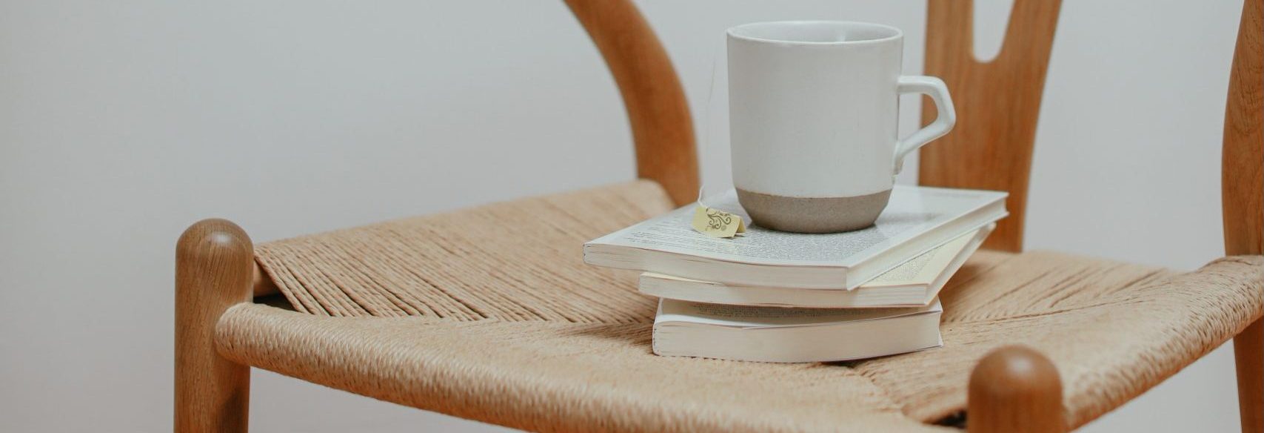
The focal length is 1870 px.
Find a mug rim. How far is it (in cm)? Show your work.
Location: (760, 39)
Opposite edges: (724, 32), (903, 33)
Apparent span = √((903 - 724)² + (33 - 32)²) = 179 px
True span ≈ 8.7 cm
Distance = focal length · true span / apparent span = 1870 · 8.7 / 179 = 90.9 cm
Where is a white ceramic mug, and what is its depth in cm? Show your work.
Location: (822, 121)
Opposite edges: (806, 232), (834, 21)
Apparent span = √((834 - 806)² + (232 - 21)²) = 213 px
True span ≈ 10.1 cm
Distance = focal length · true span / apparent span = 1870 · 10.1 / 213 = 88.7 cm
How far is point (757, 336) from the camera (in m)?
0.852
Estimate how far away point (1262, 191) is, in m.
0.955
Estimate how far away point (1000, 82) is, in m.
1.085
